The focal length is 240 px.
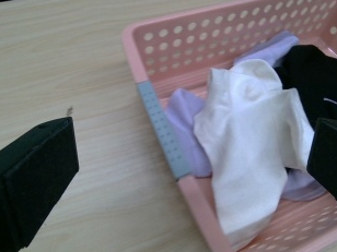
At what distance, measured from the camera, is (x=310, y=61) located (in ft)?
0.923

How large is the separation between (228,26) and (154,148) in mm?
152

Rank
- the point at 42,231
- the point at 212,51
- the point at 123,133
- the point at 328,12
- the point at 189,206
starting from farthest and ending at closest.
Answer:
the point at 328,12 > the point at 212,51 > the point at 123,133 > the point at 42,231 > the point at 189,206

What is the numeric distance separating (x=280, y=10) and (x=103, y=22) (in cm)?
23.0

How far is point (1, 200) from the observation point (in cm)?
5.8

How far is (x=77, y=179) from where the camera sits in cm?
22.9

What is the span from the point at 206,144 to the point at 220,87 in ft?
0.191

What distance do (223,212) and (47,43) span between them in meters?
0.296

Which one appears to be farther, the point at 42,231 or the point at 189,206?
the point at 42,231

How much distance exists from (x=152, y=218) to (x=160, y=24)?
177 mm

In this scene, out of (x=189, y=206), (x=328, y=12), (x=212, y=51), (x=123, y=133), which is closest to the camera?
(x=189, y=206)

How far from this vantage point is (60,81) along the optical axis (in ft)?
0.930

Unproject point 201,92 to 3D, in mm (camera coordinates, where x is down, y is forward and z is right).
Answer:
(-40, 279, 40)

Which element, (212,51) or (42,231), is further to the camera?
(212,51)

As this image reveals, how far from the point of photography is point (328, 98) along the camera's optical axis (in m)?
0.262

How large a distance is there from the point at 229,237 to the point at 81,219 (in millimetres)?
128

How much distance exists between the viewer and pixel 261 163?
8.41 inches

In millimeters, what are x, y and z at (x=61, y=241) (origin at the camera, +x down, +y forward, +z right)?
(99, 204, -91)

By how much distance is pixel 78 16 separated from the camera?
340 mm

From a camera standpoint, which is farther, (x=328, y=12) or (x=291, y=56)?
(x=328, y=12)

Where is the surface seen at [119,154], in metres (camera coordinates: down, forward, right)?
(0.029, 0.242, -0.049)

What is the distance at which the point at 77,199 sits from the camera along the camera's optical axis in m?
0.221

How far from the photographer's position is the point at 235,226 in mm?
187
